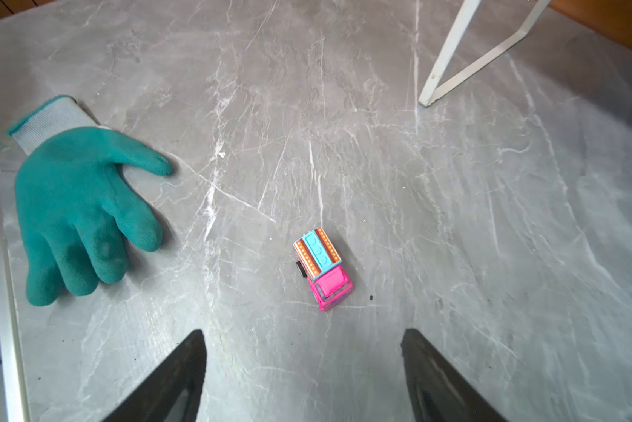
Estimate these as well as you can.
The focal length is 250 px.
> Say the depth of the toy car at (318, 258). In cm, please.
18.1 centimeters
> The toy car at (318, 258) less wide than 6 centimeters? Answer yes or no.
yes
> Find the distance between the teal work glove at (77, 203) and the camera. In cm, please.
21.9 centimeters
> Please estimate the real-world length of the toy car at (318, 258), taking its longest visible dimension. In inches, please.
2.1 inches
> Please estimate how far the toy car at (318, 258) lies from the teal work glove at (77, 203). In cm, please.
21.2 centimeters
